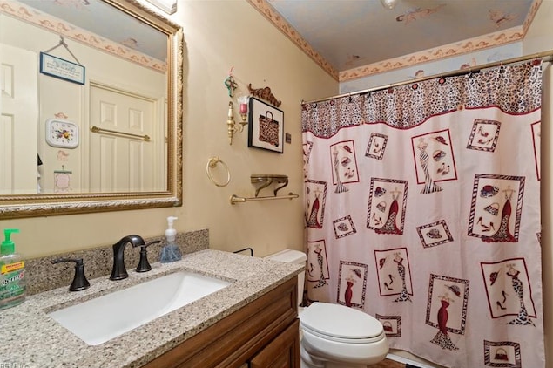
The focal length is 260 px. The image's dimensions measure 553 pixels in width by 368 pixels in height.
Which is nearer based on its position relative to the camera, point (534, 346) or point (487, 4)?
point (534, 346)

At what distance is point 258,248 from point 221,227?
361 mm

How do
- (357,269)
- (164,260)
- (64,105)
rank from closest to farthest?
(64,105) → (164,260) → (357,269)

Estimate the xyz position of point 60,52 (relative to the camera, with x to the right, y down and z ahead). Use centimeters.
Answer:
(-69, -42, 83)

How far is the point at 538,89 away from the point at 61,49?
2.14m

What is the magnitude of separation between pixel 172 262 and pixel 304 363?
3.28 feet

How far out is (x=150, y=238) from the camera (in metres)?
1.04

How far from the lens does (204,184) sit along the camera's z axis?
4.23 feet

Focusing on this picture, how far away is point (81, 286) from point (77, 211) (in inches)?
9.4

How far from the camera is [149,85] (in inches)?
42.2

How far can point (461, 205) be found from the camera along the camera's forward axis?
1.57m

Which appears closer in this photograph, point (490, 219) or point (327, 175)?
point (490, 219)

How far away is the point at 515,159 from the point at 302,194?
1.35 metres

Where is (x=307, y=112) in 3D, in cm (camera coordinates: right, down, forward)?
(26, -59, 213)

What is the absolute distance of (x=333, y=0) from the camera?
169 cm

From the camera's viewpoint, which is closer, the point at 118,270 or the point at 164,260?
the point at 118,270

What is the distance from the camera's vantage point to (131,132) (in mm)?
1014

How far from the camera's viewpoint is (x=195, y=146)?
125 cm

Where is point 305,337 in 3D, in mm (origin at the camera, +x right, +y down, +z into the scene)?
(154, 823, 1377)

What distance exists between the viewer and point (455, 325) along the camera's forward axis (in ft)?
5.17

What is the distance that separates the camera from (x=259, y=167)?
1.66 meters

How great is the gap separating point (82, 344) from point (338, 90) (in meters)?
2.79

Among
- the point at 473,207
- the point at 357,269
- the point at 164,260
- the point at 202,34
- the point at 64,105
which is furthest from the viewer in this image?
the point at 357,269
